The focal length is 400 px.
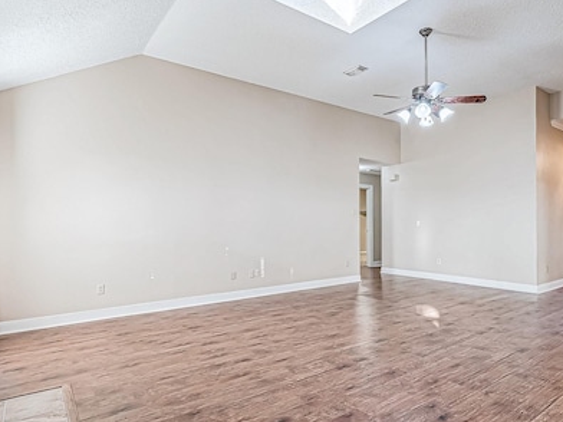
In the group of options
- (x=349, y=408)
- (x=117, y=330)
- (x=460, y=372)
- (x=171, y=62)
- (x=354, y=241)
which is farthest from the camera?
(x=354, y=241)

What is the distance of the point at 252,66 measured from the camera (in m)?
5.75

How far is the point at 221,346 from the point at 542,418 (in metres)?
2.72

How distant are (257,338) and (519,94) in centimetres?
585

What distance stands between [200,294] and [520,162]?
560 centimetres

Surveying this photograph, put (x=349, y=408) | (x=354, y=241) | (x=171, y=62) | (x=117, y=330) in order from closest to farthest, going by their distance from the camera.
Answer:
1. (x=349, y=408)
2. (x=117, y=330)
3. (x=171, y=62)
4. (x=354, y=241)

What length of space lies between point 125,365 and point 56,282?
199 cm

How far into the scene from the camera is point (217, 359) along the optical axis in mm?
3566

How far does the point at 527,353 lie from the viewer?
3.39 meters

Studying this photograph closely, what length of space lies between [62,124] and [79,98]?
0.38 m

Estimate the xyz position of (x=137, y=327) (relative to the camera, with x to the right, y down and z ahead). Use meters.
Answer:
(-1.62, 1.34, 4.73)

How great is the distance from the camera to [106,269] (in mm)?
5239

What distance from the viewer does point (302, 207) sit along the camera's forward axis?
7.01 metres

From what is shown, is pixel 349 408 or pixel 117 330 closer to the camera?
pixel 349 408

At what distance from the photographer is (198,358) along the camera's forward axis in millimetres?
3631

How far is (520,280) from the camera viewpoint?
6370 mm

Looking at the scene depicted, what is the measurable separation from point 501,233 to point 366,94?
3.40m

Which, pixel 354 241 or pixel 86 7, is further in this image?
pixel 354 241

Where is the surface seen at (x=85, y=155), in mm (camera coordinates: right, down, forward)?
(-2360, -671, 5153)

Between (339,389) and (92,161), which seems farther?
(92,161)

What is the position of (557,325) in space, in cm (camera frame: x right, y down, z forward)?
(320, 132, 428)

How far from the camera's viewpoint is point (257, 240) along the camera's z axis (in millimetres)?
6456

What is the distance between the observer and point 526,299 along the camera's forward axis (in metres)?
5.71
